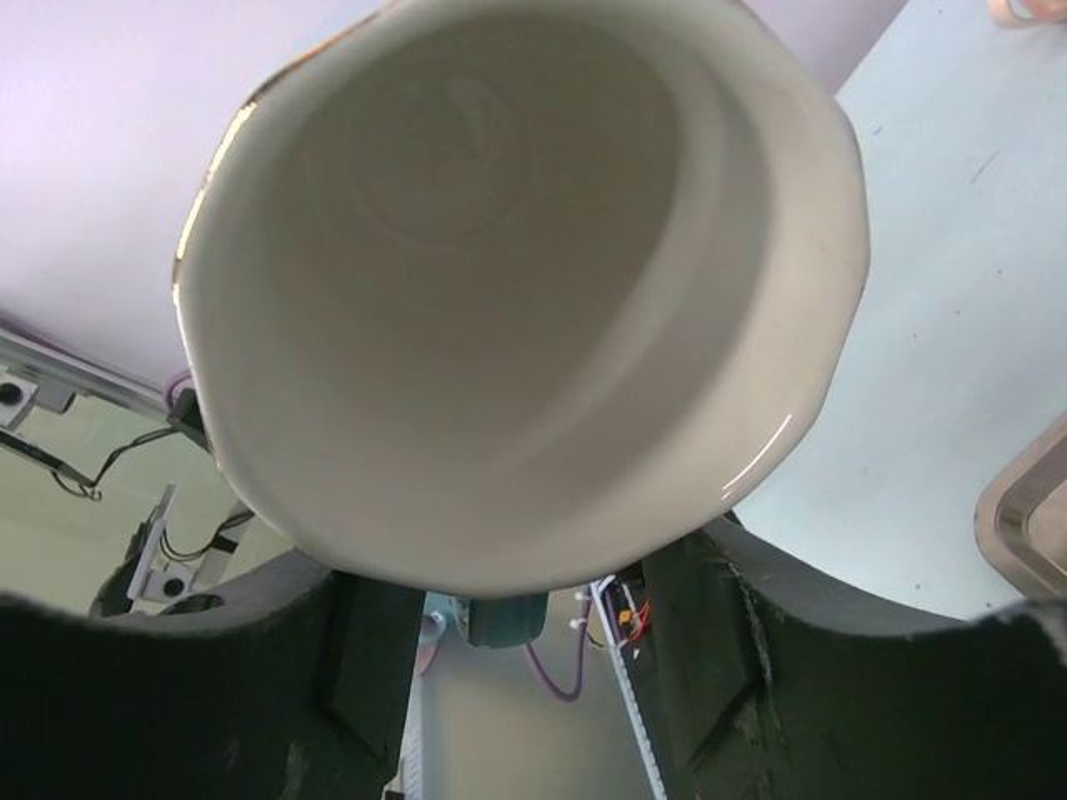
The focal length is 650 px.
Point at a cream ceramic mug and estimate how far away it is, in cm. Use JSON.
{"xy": [520, 267], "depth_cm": 11.9}
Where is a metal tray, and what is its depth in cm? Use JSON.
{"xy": [1021, 517], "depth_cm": 34.6}
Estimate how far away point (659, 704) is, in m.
0.503
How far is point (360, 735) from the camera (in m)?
0.086
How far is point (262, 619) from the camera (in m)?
0.065
